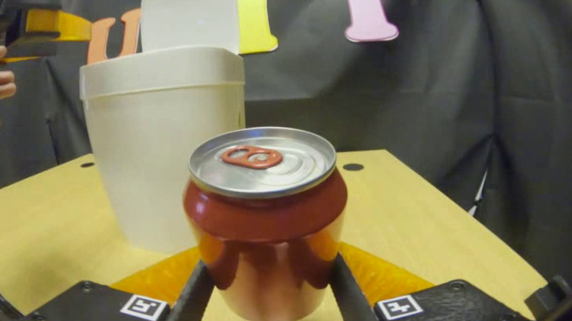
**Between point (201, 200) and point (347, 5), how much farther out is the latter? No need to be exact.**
540 millimeters.

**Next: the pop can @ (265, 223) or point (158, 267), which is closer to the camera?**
The pop can @ (265, 223).

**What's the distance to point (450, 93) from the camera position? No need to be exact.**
666 millimeters.

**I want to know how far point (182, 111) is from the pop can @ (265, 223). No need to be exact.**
221 millimeters.

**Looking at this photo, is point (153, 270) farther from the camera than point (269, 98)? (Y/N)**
N.

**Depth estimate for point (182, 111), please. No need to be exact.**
255 millimeters.

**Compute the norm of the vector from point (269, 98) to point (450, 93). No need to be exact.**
599 millimeters.

